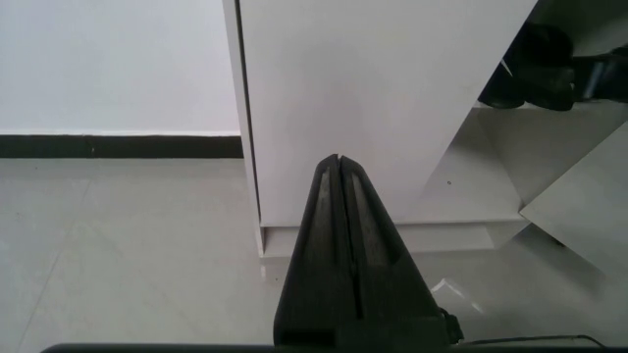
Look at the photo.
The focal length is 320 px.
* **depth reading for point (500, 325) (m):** 0.660
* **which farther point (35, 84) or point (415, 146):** point (35, 84)
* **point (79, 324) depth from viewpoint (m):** 0.578
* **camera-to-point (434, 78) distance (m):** 0.347
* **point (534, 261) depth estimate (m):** 0.745
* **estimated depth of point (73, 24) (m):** 0.552
